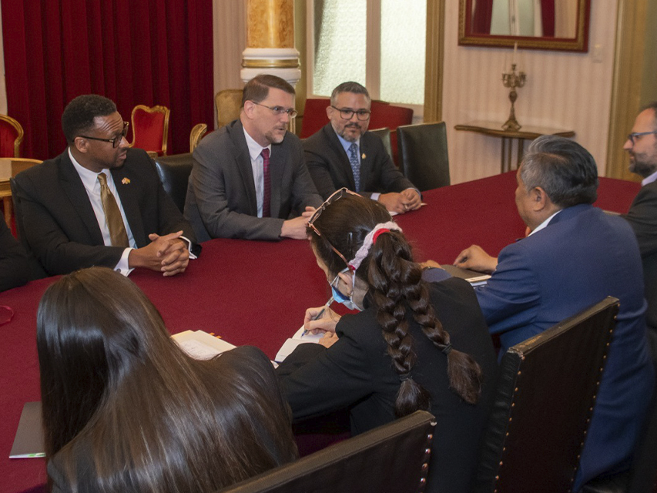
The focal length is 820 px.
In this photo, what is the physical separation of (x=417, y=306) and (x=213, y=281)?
45.5 inches

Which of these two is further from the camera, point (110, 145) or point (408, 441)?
point (110, 145)

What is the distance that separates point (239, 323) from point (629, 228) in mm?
1127

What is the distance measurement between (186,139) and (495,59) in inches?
127

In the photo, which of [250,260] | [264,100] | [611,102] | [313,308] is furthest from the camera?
[611,102]

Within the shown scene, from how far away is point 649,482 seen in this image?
6.65 feet

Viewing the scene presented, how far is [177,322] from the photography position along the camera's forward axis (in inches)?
92.3

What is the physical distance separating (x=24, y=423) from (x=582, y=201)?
162 centimetres

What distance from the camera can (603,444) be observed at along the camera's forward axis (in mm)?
2138

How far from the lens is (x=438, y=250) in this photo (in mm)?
3048

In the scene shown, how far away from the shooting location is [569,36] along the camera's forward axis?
587 centimetres

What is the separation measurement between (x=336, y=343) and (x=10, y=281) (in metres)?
1.35

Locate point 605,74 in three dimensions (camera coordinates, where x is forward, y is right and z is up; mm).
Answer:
(5706, 1911, 1187)

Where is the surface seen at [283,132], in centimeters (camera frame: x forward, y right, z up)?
(371, -20, 52)

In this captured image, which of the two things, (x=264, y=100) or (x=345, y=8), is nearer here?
(x=264, y=100)

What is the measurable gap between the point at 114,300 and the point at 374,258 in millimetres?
605

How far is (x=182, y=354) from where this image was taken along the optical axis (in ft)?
4.51

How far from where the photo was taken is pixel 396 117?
6709 millimetres

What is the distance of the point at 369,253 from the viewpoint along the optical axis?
5.82 feet

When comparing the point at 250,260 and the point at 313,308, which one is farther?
the point at 250,260

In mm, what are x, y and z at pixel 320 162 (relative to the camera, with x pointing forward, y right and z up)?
(4254, -40, 432)

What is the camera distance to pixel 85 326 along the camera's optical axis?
1.31m

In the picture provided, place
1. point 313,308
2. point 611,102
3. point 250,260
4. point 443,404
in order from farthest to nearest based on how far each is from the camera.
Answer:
point 611,102 > point 250,260 > point 313,308 > point 443,404
